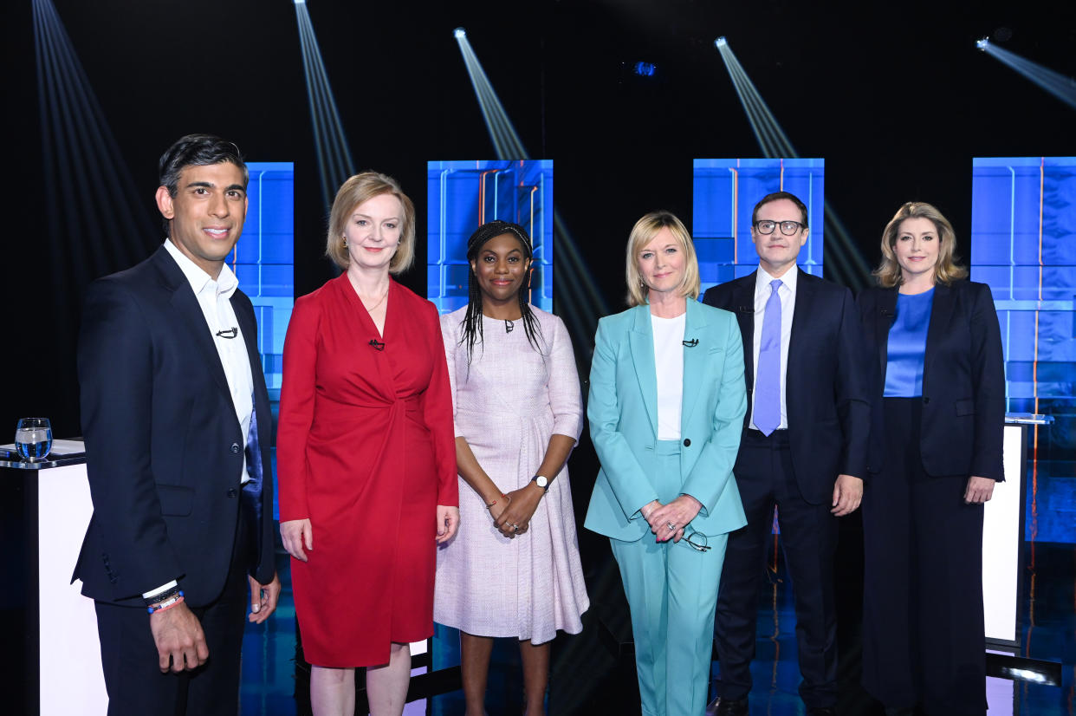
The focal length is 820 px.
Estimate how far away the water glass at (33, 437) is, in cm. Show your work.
Opposite edges: (33, 417), (33, 462)
Actual size ≈ 13.8 cm
Apparent size = 462 − 417 = 45 px
Distance = focal length × actual size ÷ apparent size = 820 × 13.8 ÷ 45 = 251.5 cm
